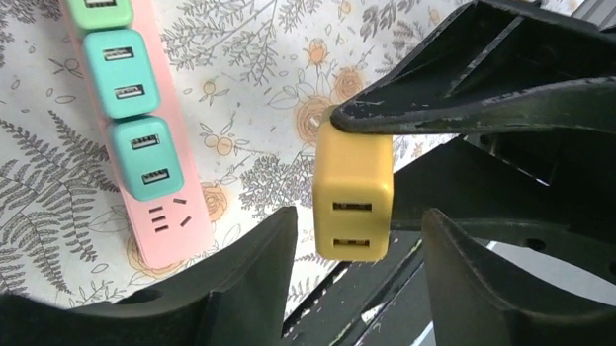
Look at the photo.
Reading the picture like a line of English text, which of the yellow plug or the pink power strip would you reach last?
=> the yellow plug
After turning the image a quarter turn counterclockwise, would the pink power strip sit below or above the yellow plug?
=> below
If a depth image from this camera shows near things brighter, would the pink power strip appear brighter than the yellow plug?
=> no
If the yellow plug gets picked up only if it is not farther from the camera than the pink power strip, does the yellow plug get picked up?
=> yes
